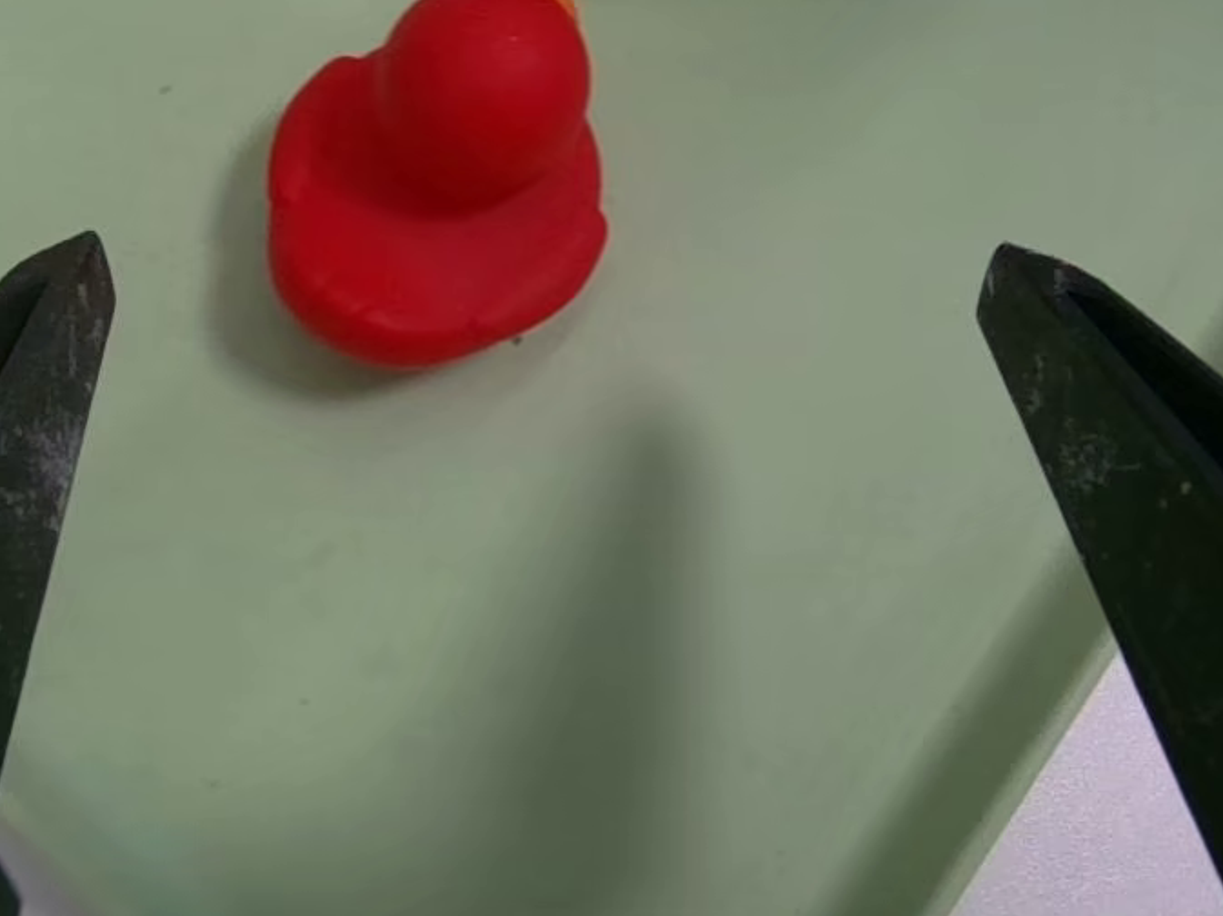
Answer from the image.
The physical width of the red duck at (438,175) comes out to 43 mm.
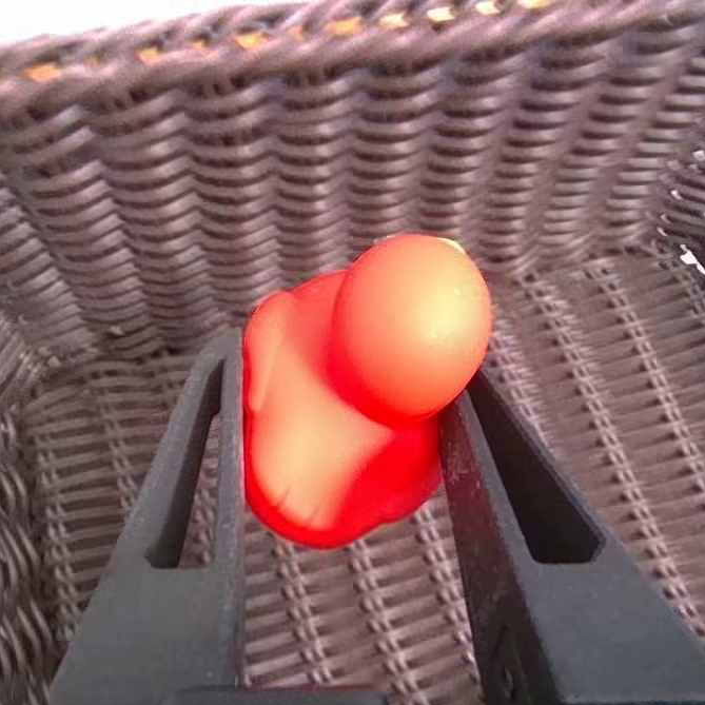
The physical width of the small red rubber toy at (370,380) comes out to 32 mm.
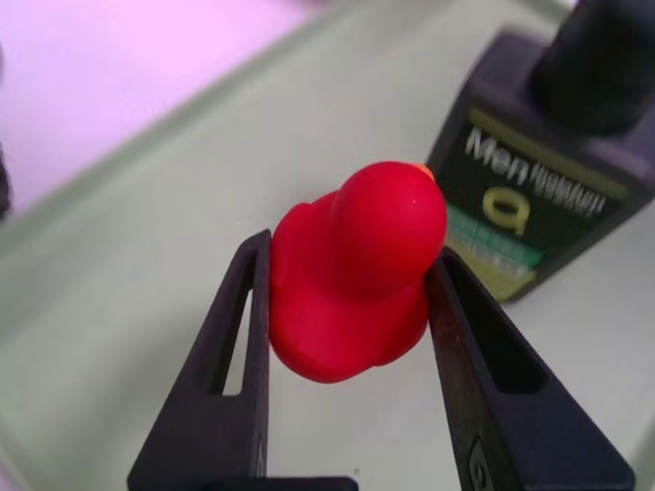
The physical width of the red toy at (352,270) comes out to 35 mm.
